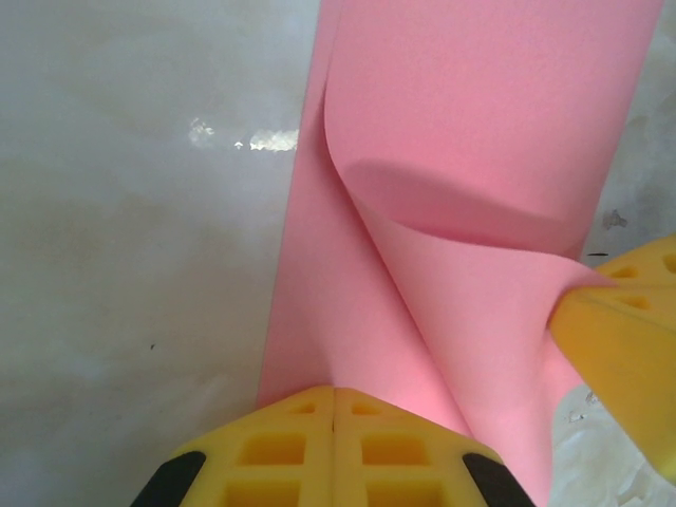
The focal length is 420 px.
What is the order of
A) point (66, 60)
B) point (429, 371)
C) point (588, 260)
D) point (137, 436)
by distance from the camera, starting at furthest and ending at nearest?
point (588, 260)
point (429, 371)
point (137, 436)
point (66, 60)

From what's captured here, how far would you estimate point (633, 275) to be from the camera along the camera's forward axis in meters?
0.09

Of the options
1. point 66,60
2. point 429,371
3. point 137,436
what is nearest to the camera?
point 66,60

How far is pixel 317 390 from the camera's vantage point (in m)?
0.09

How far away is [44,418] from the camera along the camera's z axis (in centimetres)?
6.7

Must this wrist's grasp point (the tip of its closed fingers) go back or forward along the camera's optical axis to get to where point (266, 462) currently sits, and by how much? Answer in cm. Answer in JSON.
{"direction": "back", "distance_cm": 2.1}

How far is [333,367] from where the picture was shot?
92mm

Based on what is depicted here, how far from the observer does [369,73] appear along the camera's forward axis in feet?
0.25

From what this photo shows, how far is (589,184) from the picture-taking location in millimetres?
119

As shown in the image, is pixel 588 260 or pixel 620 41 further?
pixel 588 260

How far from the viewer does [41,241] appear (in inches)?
2.37

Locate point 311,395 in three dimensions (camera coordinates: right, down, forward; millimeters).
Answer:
(-4, 28, 85)

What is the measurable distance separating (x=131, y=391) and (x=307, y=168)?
0.166 ft

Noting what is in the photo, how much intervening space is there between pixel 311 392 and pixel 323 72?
0.06 m

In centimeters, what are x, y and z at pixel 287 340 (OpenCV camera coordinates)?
(-0.9, 1.7, 8.5)

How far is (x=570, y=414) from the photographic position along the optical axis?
0.15 metres

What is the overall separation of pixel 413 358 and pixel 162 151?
0.240ft

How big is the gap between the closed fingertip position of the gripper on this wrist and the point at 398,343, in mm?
21

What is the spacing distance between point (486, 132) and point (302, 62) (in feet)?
0.15

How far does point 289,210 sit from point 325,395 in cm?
3.8

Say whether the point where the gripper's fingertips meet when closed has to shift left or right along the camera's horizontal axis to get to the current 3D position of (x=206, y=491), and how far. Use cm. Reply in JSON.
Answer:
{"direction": "left", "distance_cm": 1.7}

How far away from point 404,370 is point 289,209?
0.167 feet

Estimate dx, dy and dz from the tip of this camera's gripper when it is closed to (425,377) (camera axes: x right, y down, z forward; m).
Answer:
(0.023, -0.003, 0.013)

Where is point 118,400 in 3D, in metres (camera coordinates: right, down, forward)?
(-0.037, 0.025, 0.072)

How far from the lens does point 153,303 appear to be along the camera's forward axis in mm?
70

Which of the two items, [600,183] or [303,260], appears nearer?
[303,260]
